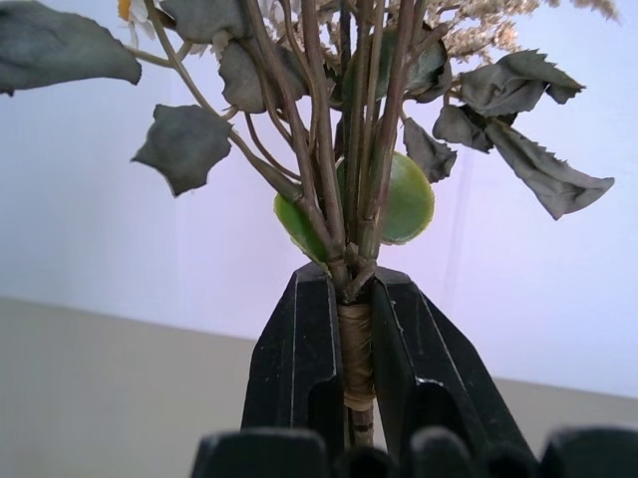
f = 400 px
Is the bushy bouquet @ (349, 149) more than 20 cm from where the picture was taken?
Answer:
no
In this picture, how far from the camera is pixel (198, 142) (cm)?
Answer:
about 8.8 cm
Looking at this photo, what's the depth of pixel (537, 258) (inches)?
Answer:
about 19.4 in
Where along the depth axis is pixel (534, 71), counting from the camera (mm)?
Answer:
about 105 mm
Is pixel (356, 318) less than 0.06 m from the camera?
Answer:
no
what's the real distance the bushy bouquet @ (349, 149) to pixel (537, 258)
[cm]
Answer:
about 48.9 cm
